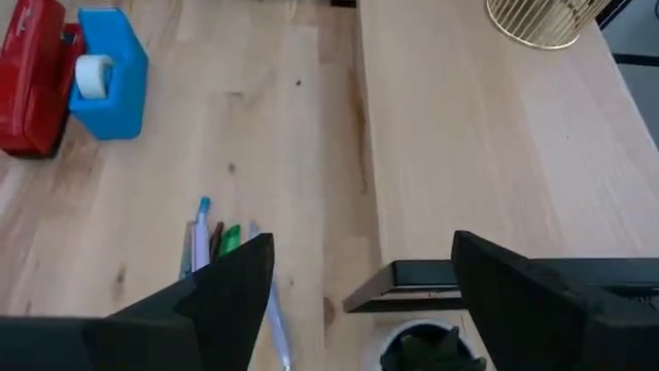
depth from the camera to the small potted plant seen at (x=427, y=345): 22.1 cm.
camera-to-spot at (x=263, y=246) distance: 9.3 cm.
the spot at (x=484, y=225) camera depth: 18.8 cm.
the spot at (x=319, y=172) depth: 35.8 cm.
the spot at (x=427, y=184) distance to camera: 19.5 cm.
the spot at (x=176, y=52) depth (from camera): 40.8 cm.
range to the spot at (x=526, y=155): 21.0 cm.
